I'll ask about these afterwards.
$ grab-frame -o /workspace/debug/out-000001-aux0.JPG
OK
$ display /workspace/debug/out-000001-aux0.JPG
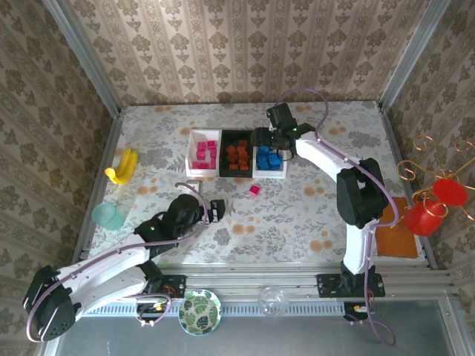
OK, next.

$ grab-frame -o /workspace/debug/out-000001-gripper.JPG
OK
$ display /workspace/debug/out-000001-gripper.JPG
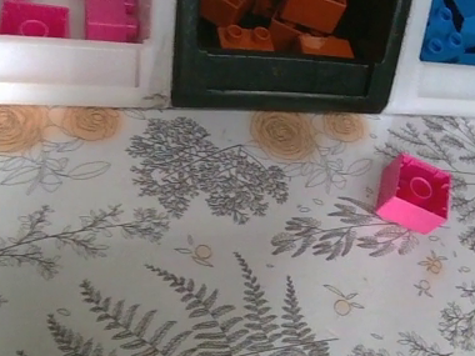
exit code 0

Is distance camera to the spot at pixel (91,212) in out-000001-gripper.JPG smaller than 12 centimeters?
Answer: nope
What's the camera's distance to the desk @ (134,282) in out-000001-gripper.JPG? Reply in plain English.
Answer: The depth is 21.4 centimeters.
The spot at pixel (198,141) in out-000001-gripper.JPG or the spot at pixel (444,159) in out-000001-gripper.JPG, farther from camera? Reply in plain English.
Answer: I think the spot at pixel (444,159) in out-000001-gripper.JPG.
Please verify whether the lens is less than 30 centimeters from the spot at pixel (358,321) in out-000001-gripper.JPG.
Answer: yep
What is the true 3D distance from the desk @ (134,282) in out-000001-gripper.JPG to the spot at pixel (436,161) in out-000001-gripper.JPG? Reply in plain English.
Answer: Approximately 20.1 centimeters.
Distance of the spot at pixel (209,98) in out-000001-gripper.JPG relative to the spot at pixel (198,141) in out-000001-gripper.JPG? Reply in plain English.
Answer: My estimate is 3.4 centimeters.
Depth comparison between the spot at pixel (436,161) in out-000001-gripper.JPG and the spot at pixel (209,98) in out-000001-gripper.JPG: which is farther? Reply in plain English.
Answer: My answer is the spot at pixel (436,161) in out-000001-gripper.JPG.
